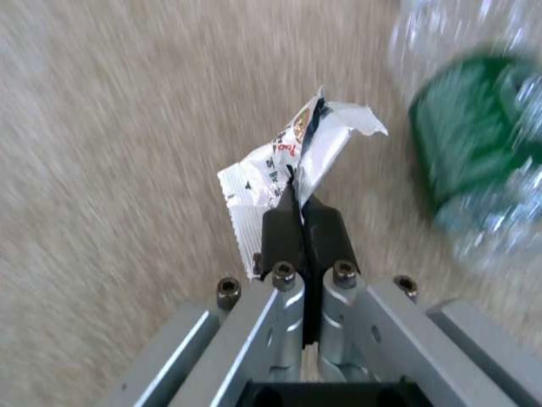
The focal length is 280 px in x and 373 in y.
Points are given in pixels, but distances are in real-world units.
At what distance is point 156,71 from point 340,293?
0.169 meters

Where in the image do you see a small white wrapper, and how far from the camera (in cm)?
(282, 170), 14.3 cm

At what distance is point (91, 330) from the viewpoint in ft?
0.473

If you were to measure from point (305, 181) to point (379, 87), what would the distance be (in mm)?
87

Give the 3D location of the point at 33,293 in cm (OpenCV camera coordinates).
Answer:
(-13.2, 3.7, 15.0)

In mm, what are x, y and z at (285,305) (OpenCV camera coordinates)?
(4, 25, 89)

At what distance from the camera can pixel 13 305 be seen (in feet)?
0.487

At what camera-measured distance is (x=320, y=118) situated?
0.448 feet

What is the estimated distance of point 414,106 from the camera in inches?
6.45

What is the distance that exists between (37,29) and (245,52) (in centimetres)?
15.7

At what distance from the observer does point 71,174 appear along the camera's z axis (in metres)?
0.169

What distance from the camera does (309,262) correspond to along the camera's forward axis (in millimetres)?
108

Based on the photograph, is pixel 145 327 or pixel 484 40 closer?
pixel 145 327

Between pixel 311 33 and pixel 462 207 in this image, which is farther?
pixel 311 33

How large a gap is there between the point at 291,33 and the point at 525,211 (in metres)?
0.154

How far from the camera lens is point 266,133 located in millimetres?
173

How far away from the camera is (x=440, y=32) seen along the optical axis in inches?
7.20

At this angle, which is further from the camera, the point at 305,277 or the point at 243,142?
the point at 243,142
